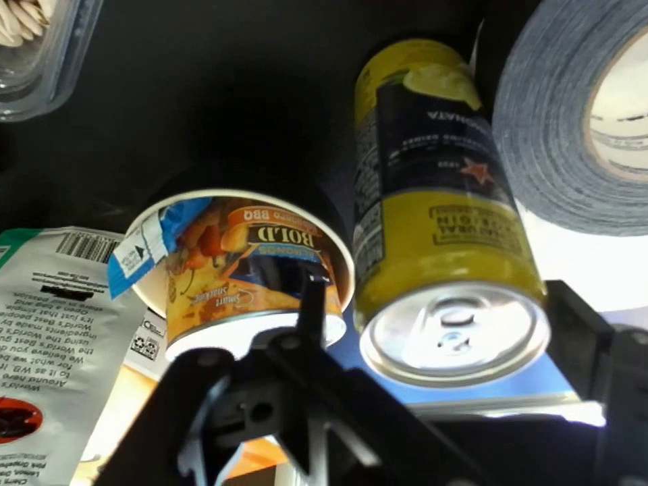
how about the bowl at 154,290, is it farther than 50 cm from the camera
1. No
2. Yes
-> 1
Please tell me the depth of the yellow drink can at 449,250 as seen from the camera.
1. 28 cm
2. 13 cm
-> 2
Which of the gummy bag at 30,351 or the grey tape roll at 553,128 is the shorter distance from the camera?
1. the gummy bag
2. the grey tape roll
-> 2
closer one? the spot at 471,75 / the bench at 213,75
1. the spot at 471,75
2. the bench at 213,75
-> 1
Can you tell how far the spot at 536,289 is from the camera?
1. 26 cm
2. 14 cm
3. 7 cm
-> 2
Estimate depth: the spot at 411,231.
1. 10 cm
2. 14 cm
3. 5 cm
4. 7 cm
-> 2
